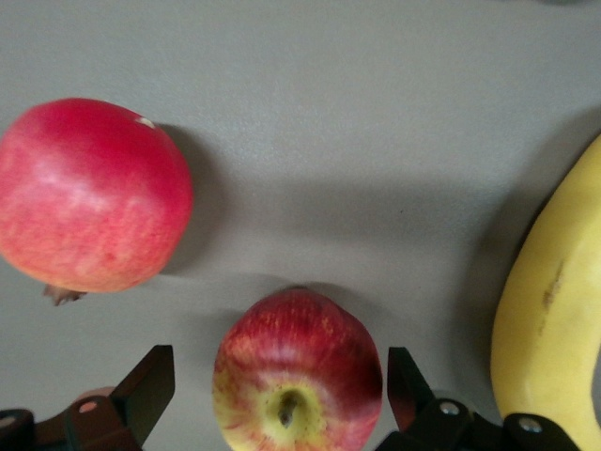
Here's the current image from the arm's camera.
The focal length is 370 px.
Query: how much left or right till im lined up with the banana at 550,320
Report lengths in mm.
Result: 116 mm right
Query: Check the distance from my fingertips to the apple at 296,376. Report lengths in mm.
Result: 30 mm
